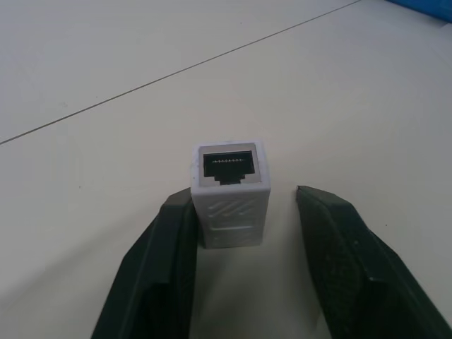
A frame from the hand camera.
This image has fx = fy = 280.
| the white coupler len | 3.4 cm. |
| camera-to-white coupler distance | 7.4 cm. |
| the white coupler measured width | 2.1 cm. |
